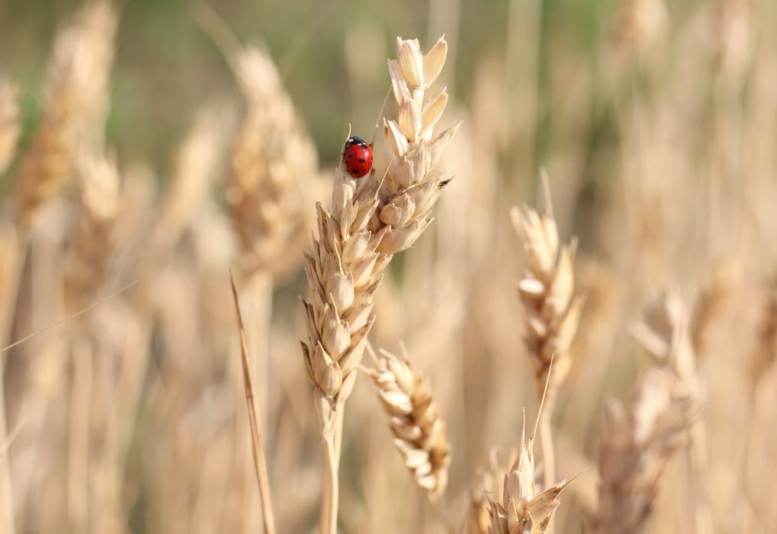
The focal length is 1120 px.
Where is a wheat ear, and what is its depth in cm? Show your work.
Position in the image: (548, 309)
Edges: (543, 176), (553, 481)
Apparent span = √((553 − 543)² + (481 − 176)²) = 305 px
Physical span ≈ 5.6 cm
Depth = focal length × physical span / apparent span = 1120 × 5.6 / 305 = 20.6 cm
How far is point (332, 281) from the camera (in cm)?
17.1
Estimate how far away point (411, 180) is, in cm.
17.2
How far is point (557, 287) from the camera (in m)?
0.205
